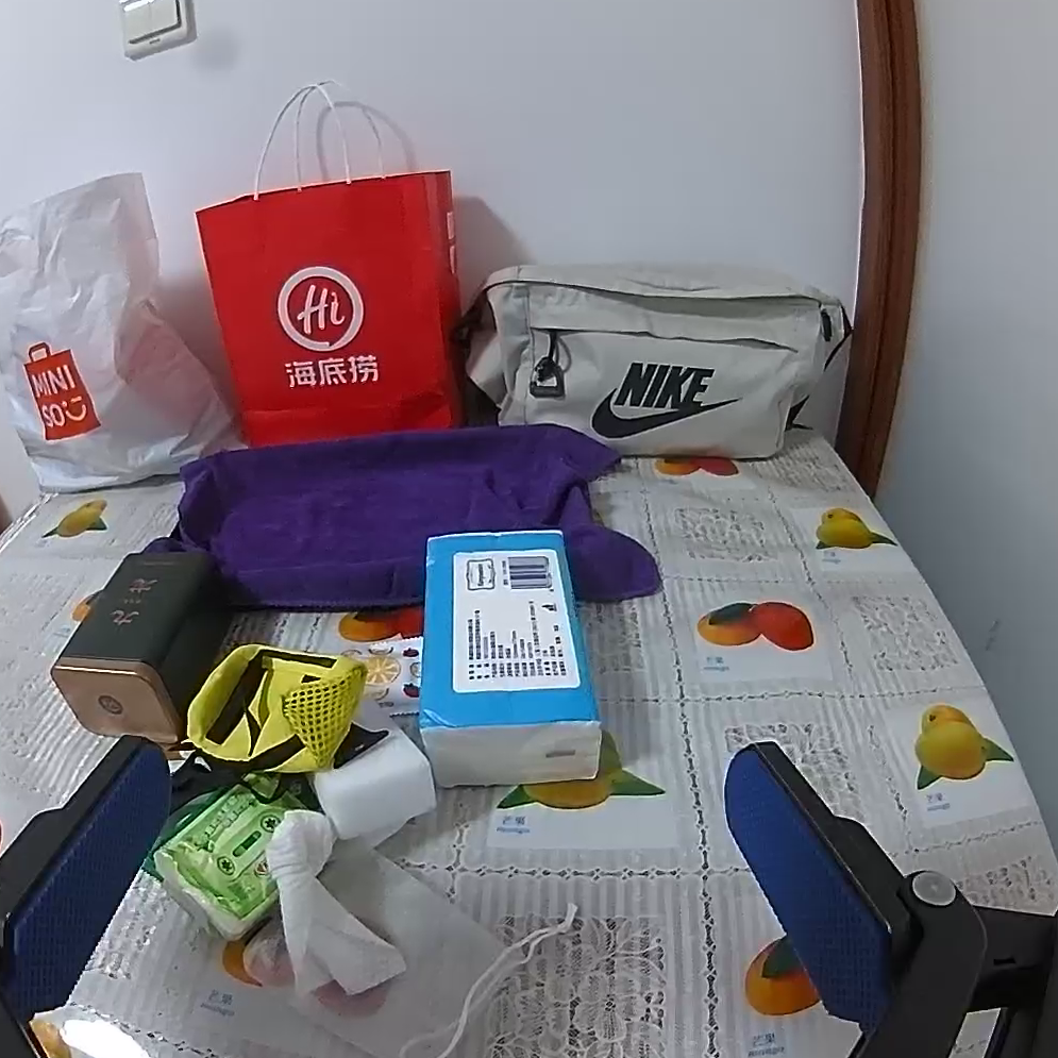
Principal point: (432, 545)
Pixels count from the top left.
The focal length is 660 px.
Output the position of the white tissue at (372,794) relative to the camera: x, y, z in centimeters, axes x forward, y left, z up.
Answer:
[28.6, 3.5, -11.0]
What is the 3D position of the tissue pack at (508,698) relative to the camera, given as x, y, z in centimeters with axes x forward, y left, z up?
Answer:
[31.7, -3.0, -7.1]
